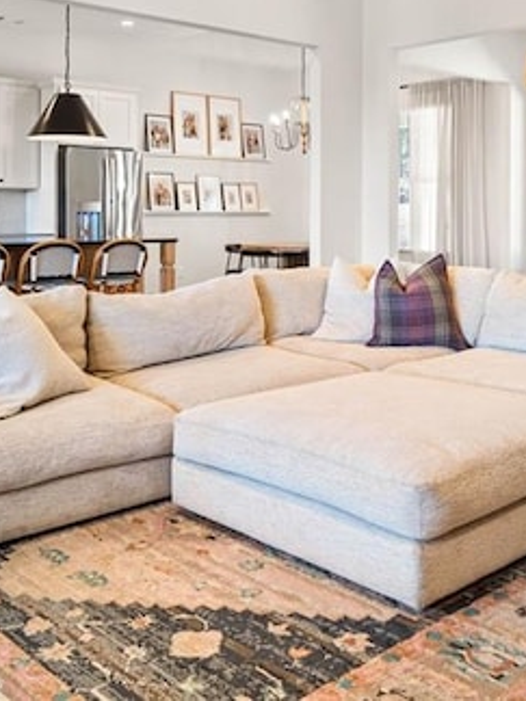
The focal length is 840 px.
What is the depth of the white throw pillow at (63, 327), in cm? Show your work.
Opposite edges: (28, 293), (86, 368)
Physical size ≈ 39.5 cm
Size in pixels = √((86 - 28)² + (368 - 293)²) = 95 px
Depth = focal length × physical size / size in pixels = 840 × 39.5 / 95 = 349.3 cm
